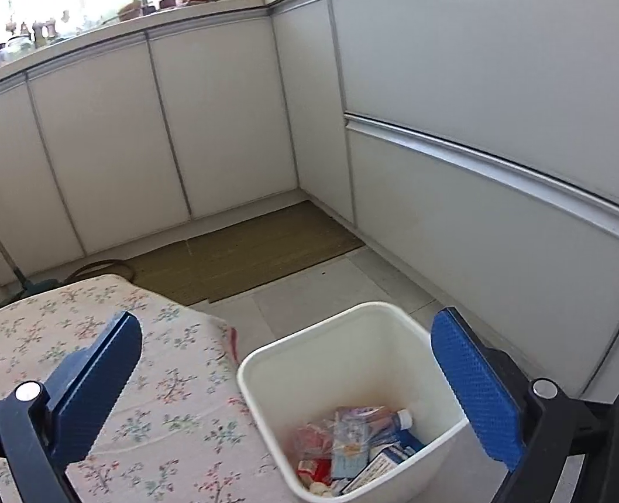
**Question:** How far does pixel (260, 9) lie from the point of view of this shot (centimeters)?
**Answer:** 96.8 centimeters

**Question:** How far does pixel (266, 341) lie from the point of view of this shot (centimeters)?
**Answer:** 82.3 centimeters

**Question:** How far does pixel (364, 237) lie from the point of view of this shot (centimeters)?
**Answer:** 108.5 centimeters

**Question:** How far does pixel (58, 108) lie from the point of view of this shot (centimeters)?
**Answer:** 83.3 centimeters

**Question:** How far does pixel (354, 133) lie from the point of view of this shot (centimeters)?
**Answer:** 84.7 centimeters

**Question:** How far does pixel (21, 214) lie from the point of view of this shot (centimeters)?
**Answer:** 90.8 centimeters

